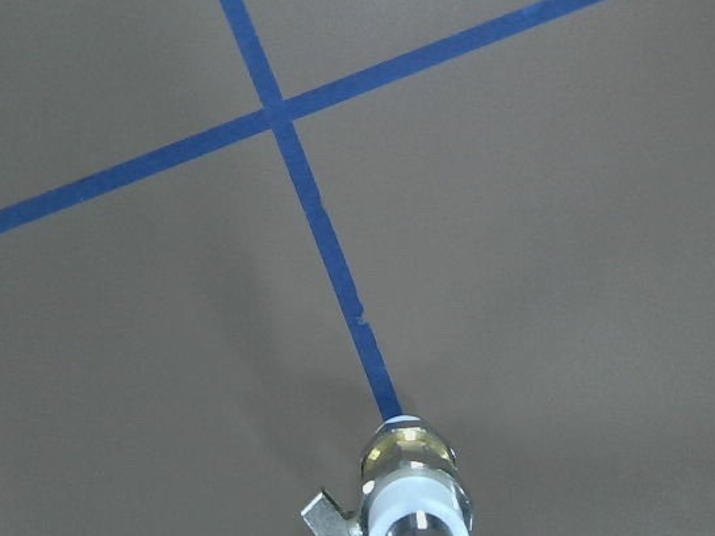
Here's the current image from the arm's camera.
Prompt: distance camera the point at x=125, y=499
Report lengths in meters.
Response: About 0.291 m.

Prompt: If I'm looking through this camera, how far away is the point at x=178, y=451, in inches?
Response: About 11.4 in.

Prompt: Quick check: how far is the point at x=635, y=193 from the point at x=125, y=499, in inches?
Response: About 11.1 in.

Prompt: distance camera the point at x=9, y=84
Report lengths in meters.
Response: About 0.286 m.

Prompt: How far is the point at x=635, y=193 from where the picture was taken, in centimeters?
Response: About 28.2 cm.

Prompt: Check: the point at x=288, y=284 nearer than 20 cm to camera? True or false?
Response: False.

